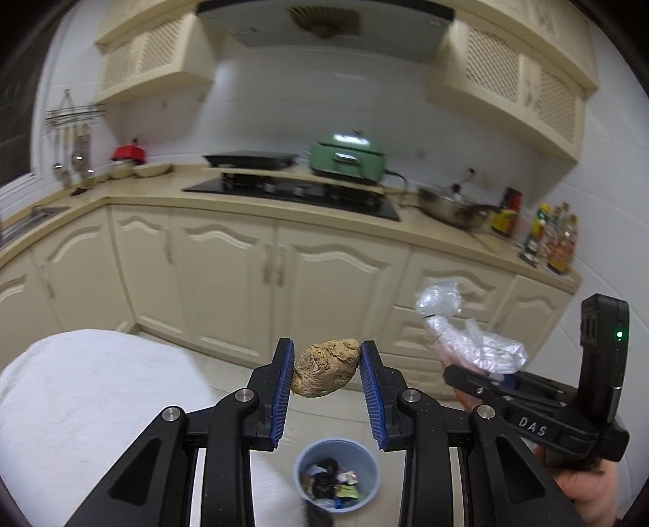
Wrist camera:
point (x=252, y=133) distance to camera (centimetres)	108.6
point (x=139, y=178) ↔ point (x=235, y=124) distance (centimetres)	56.8
farther from lens, point (x=239, y=436) or point (x=235, y=124)	point (x=235, y=124)
camera range to point (x=465, y=309) (centimetres)	79.2
closer to camera (point (x=241, y=455) vs point (x=315, y=127))	point (x=241, y=455)
